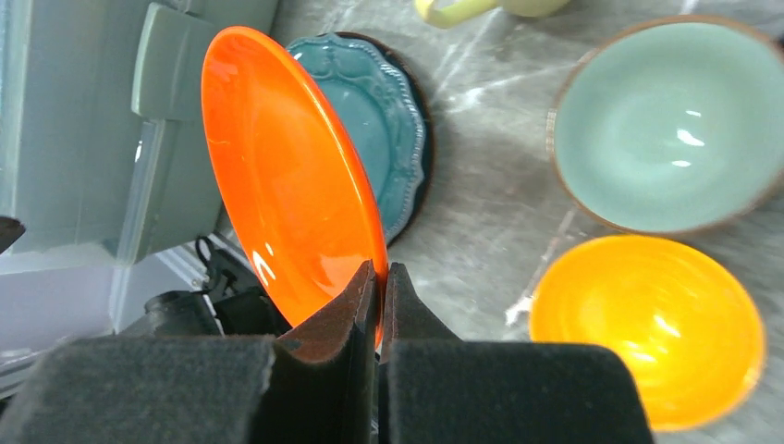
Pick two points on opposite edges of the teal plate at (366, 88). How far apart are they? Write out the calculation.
True span: about 15.7 cm
Opposite edges: (331, 33), (415, 196)
Span in the image = sqrt((415 - 331)^2 + (196 - 33)^2) = 183 px
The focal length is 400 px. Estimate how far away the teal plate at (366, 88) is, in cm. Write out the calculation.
Depth = focal length * true span / span in the image = 400 * 15.7 / 183 = 34.3 cm
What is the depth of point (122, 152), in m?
0.351
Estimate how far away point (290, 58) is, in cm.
12.7
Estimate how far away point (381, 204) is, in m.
0.342
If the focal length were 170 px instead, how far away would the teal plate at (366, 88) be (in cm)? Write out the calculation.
Depth = focal length * true span / span in the image = 170 * 15.7 / 183 = 14.6 cm
